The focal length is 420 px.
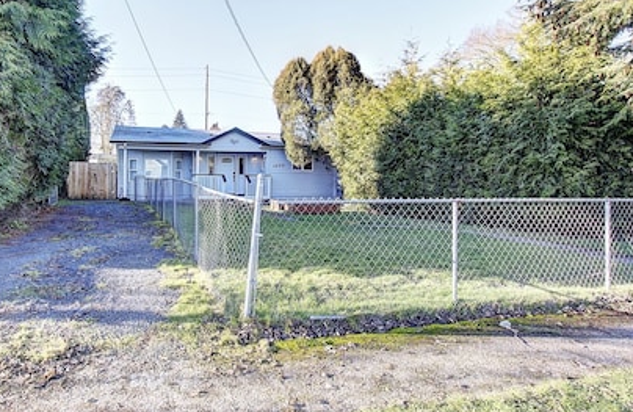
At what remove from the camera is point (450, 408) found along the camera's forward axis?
279 cm

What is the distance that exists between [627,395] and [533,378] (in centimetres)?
51

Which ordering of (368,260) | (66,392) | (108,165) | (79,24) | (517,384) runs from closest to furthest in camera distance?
(66,392) < (517,384) < (368,260) < (79,24) < (108,165)

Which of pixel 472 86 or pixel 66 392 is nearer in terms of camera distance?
pixel 66 392

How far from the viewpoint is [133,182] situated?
1712 centimetres

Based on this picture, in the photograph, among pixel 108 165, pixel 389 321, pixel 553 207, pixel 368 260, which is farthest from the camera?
pixel 108 165

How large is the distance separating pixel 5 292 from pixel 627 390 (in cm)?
570

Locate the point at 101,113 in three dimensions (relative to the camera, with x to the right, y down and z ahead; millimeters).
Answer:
(-25244, -10807, 45814)

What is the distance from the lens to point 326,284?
5.32 m

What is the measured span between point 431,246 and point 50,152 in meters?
9.67

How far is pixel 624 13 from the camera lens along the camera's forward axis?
17.4 ft

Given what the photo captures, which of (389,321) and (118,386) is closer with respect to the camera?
(118,386)

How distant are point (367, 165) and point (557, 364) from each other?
381 inches

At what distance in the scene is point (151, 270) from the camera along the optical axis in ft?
18.8

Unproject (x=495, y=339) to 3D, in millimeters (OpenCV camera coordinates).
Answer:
(1509, 1130, 4013)

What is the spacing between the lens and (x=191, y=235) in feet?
23.1

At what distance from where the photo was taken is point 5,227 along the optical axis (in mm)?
8250

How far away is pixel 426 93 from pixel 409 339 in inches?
323

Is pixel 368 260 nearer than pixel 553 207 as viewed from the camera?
Yes

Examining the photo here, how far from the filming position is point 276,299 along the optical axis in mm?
4552

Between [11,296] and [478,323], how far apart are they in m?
4.86

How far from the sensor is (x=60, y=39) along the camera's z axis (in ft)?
30.8

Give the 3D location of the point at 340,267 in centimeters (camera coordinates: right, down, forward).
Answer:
(30, 86, 629)
